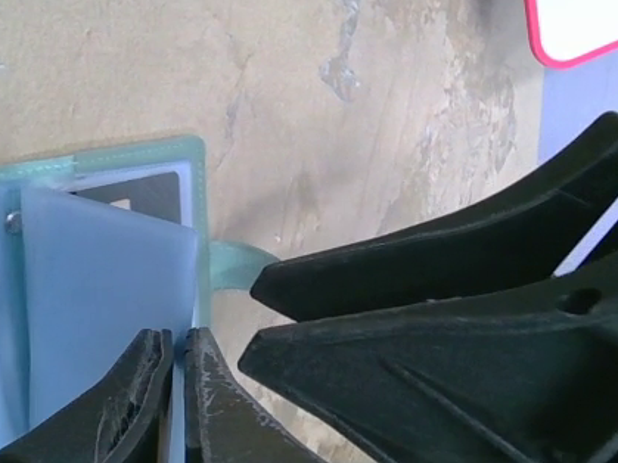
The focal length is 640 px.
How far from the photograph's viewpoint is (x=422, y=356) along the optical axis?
0.528ft

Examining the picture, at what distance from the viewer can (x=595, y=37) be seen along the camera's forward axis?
0.432 metres

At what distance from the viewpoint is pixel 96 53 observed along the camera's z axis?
0.191m

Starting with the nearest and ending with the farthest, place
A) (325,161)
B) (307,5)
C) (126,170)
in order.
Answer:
(126,170), (307,5), (325,161)

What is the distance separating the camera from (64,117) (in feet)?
0.602

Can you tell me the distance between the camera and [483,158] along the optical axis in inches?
19.62

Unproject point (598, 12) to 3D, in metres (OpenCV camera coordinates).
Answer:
(0.177, -0.136, 0.425)

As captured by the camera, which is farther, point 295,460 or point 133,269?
point 133,269

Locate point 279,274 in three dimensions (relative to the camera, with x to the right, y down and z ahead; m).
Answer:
(-0.010, 0.014, 0.199)

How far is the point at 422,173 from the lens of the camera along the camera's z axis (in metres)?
0.409

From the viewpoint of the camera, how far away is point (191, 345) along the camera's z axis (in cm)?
12.9

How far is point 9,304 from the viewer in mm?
174

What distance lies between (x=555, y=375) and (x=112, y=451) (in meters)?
0.119

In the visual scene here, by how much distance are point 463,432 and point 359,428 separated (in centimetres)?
2.6

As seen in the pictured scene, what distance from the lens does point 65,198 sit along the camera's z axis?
0.540 ft

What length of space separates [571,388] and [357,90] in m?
0.203

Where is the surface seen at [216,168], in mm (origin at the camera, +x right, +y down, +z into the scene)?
(-37, -24, 245)

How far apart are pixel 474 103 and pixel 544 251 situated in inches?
11.36

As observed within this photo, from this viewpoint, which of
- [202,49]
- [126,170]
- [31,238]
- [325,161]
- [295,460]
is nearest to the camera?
[295,460]

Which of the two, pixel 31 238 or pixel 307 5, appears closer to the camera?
pixel 31 238

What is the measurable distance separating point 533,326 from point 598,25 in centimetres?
34.3

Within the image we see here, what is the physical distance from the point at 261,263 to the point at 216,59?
84mm

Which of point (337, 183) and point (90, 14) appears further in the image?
point (337, 183)
